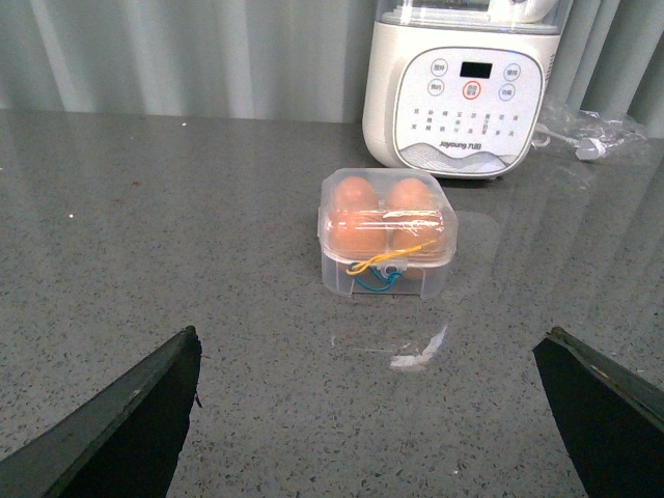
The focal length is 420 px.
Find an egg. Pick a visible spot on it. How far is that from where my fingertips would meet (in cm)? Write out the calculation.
Where the fingertips would meet: pixel (367, 342), depth ≈ 10.2 cm
Egg: pixel (354, 194), depth ≈ 32.3 cm
Forward = object depth - fingertip depth = 32.3 - 10.2 = 22.1 cm
Right of the fingertips ≈ 0.9 cm
Down from the fingertips ≈ -6.9 cm
Distance = sqrt(forward^2 + right^2 + down^2) = sqrt(22.1^2 + 0.9^2 + (-6.9)^2) = 23.2 cm
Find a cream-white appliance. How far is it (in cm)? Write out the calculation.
Position in the image: (460, 70)
Edge pixels: (368, 71), (542, 92)
Apparent span = sqrt((542 - 368)^2 + (92 - 71)^2) = 175 px
Physical span ≈ 18.9 cm
Depth = focal length * physical span / apparent span = 420 * 18.9 / 175 = 45.4 cm
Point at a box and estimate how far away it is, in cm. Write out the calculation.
Position in the image: (388, 225)
Edge pixels: (317, 230), (455, 234)
Apparent span = sqrt((455 - 317)^2 + (234 - 230)^2) = 138 px
Physical span ≈ 9.8 cm
Depth = focal length * physical span / apparent span = 420 * 9.8 / 138 = 29.8 cm
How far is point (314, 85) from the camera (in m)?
0.69
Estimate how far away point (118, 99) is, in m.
0.71
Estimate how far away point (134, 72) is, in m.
0.69
